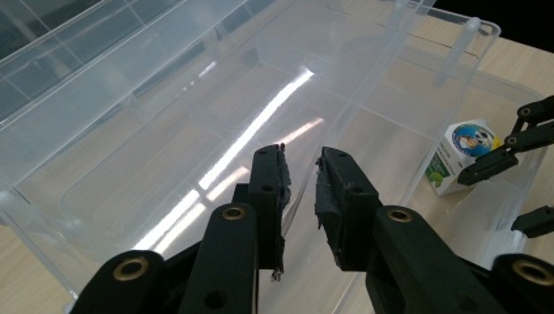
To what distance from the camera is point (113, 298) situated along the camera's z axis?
50mm

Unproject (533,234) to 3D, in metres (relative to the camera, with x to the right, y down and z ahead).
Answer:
(0.178, 0.054, 0.195)

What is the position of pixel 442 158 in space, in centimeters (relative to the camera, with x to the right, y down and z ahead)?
(16.4, 0.2, 28.0)

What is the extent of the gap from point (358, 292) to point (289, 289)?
0.209ft

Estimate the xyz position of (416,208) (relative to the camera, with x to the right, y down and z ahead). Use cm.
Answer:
(14.7, 5.4, 29.8)

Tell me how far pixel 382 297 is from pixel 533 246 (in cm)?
29.8

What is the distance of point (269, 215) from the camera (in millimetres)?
79

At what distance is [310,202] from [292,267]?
0.071m

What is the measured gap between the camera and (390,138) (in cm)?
35.0

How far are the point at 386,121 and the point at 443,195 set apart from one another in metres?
0.114

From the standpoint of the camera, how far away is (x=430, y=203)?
30.0cm

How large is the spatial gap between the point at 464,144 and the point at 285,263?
0.202 m

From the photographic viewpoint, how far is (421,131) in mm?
352

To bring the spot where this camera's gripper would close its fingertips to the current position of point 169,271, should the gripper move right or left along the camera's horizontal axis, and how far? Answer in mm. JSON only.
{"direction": "left", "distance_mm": 34}

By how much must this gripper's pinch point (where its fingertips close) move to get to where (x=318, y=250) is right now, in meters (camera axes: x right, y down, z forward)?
(0.031, 0.086, 0.170)

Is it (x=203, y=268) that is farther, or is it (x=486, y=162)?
(x=486, y=162)

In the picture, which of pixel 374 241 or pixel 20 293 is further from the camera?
pixel 20 293

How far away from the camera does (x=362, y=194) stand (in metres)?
0.075

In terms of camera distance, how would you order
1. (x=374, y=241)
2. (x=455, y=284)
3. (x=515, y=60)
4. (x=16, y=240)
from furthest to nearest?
(x=515, y=60), (x=16, y=240), (x=374, y=241), (x=455, y=284)

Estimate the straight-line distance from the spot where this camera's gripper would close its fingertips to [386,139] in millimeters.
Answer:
269

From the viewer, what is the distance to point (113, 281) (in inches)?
2.10

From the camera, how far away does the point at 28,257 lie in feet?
1.006

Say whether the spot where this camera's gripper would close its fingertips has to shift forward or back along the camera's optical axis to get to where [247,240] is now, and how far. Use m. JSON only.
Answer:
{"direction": "back", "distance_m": 0.051}

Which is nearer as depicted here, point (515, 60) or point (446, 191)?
point (446, 191)

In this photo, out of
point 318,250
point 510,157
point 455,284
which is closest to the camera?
point 455,284

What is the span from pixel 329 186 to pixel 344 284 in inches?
8.16

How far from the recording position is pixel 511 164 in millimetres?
215
